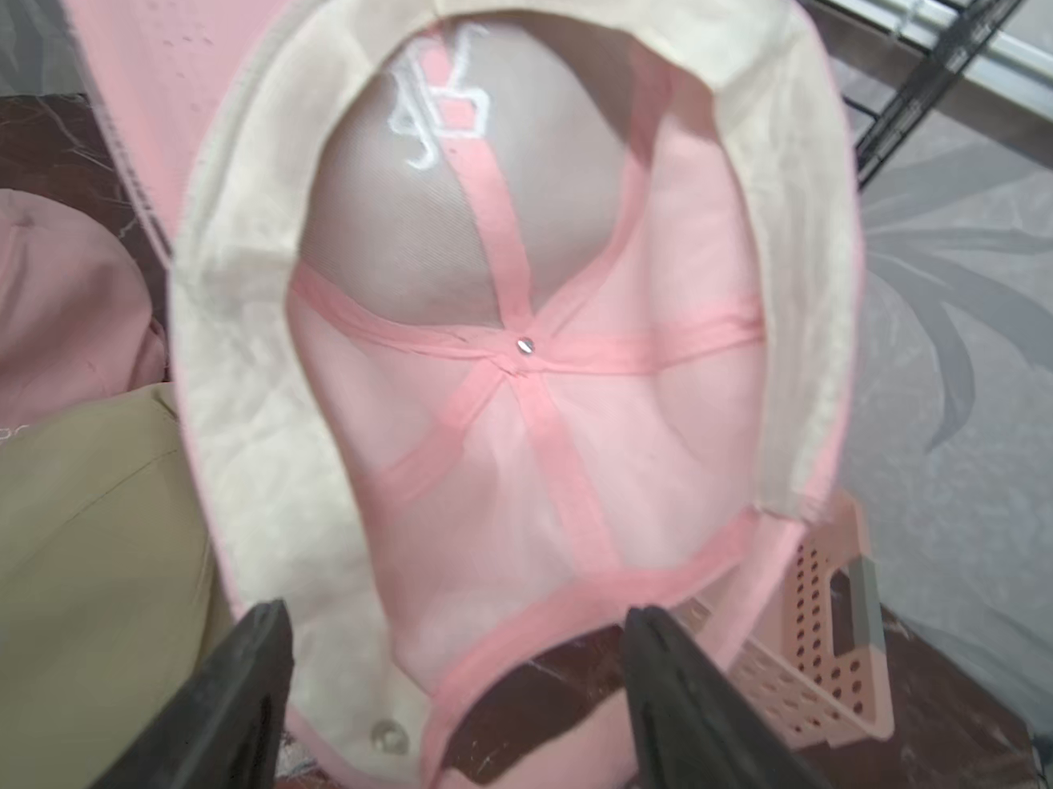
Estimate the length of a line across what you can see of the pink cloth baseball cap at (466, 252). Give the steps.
True size ≈ 17.2 cm
Endpoints: (171, 335), (849, 145)
Size in the image = √((849 - 171)² + (335 - 145)²) = 704 px
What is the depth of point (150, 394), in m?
0.274
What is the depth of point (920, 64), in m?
0.407
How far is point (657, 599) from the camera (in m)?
0.152
